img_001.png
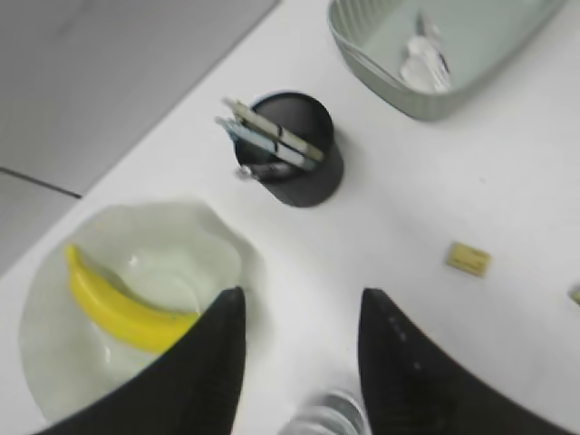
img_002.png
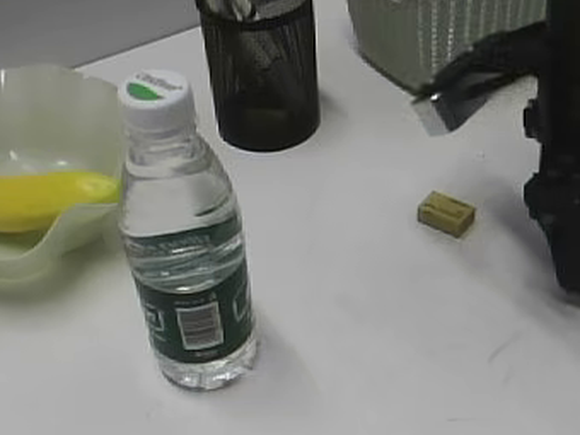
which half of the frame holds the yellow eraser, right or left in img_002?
Right.

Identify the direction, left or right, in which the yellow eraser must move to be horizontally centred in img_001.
Left.

